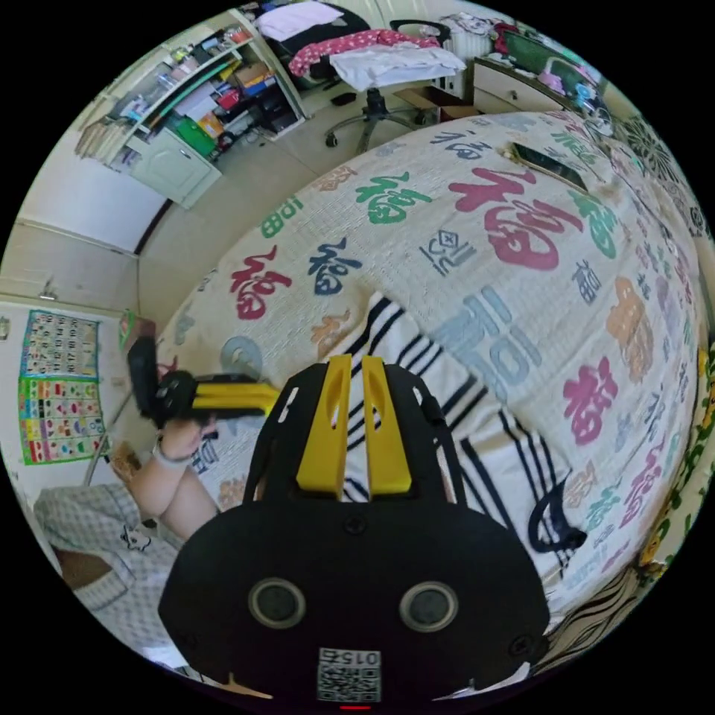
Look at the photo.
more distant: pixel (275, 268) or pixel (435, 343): Pixel (275, 268).
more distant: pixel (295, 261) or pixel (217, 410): Pixel (295, 261).
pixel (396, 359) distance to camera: 20.6 cm.
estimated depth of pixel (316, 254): 23.4 cm.
